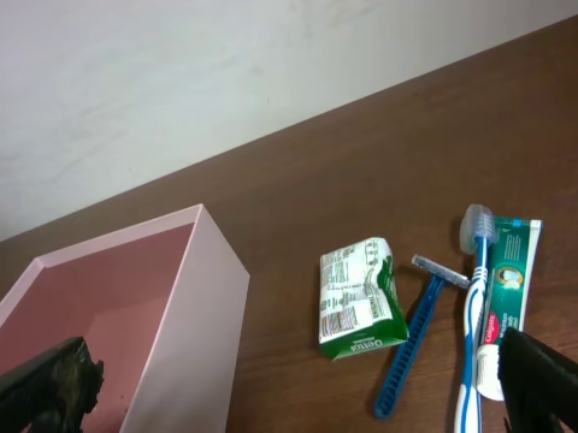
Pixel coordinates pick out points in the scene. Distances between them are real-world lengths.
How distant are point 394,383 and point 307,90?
1.502ft

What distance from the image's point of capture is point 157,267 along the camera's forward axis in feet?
1.209

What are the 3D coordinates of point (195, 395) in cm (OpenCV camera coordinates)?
(-5.9, 11.4, 24.6)

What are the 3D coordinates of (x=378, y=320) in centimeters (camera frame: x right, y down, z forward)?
(5.5, 6.5, 24.4)

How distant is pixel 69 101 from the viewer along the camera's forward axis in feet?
1.939

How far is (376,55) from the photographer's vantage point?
0.563 m

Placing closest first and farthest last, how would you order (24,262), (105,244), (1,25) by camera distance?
(105,244)
(1,25)
(24,262)

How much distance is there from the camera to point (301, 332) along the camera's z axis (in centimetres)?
30.2

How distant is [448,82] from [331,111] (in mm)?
167

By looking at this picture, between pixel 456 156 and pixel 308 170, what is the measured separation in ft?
0.568

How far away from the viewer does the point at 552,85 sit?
42.7cm

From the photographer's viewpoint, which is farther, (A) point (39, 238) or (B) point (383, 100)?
(A) point (39, 238)

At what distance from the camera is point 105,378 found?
1.128 ft

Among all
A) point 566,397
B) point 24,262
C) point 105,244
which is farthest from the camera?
point 24,262

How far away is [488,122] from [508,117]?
0.064 ft

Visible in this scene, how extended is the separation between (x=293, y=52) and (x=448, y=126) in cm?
24.8

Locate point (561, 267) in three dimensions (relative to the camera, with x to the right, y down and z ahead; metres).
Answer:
(0.181, 0.034, 0.262)

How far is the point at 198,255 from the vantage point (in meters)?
0.293

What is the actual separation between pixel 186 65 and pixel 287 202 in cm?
27.7

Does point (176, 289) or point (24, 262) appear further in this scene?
point (24, 262)

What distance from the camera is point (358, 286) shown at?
27.4cm

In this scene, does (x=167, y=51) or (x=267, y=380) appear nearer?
(x=267, y=380)

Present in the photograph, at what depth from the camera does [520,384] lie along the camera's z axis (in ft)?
0.280
